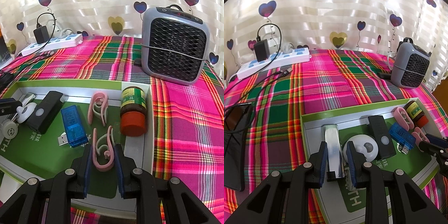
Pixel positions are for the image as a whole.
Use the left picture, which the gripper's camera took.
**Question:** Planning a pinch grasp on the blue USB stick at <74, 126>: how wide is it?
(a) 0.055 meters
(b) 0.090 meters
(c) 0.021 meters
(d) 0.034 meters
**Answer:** c

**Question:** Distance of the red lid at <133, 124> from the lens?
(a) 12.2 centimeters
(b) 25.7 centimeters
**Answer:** a

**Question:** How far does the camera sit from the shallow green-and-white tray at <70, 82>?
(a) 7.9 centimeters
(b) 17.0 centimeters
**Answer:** b

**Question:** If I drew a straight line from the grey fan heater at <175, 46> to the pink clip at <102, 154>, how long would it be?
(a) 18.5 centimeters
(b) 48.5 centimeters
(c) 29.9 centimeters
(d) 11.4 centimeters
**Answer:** a

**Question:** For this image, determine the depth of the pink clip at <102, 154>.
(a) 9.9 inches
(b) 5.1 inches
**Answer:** b

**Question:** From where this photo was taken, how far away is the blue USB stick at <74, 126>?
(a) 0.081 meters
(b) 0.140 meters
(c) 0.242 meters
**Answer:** b

